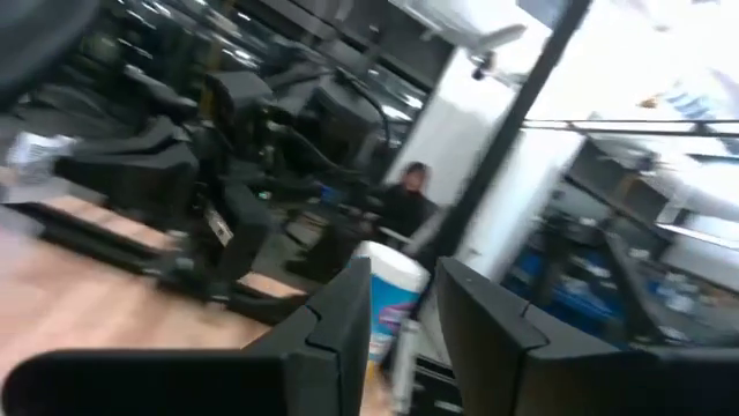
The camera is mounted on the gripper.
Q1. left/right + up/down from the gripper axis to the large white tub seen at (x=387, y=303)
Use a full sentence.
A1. To line the gripper up with the large white tub seen at (x=387, y=303) in its own frame, it should move 1.1 cm to the right and 25.3 cm down.

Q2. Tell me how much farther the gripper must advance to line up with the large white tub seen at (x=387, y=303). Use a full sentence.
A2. The forward distance from the fingertips along the tool axis to the large white tub seen at (x=387, y=303) is 36.6 cm.

